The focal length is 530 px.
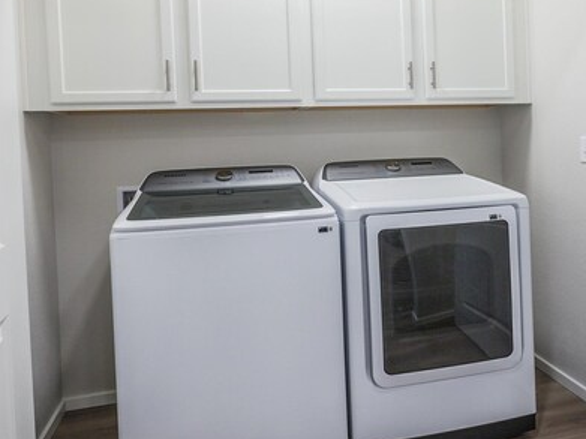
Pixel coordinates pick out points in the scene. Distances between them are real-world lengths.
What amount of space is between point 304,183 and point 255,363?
0.80 m

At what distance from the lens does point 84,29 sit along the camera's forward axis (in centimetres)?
215

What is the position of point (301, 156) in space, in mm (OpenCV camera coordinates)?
(50, -307, 2622)

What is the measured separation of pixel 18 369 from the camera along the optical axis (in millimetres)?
1273

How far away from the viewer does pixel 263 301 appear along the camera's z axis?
69.0 inches

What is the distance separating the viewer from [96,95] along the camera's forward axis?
2166 millimetres

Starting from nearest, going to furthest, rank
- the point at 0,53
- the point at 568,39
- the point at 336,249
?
the point at 0,53
the point at 336,249
the point at 568,39

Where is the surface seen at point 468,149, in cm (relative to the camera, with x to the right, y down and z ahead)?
(94, -38, 277)

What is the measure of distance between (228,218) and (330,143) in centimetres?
105

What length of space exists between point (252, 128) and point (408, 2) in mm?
908

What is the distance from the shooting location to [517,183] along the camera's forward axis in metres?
2.65

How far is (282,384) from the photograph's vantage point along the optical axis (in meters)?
1.77

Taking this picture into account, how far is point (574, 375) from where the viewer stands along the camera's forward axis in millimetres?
2300

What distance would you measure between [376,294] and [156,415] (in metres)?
0.81

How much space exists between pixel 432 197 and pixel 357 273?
0.41 meters

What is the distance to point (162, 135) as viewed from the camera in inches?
99.3

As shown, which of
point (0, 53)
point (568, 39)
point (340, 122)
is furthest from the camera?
point (340, 122)

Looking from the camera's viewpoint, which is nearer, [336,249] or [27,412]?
[27,412]

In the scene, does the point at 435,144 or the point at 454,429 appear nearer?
the point at 454,429

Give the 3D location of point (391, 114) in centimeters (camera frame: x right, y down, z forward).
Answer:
(51, -53, 268)

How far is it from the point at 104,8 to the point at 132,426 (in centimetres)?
155

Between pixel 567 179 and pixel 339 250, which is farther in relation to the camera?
pixel 567 179

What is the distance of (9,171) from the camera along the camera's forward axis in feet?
4.18
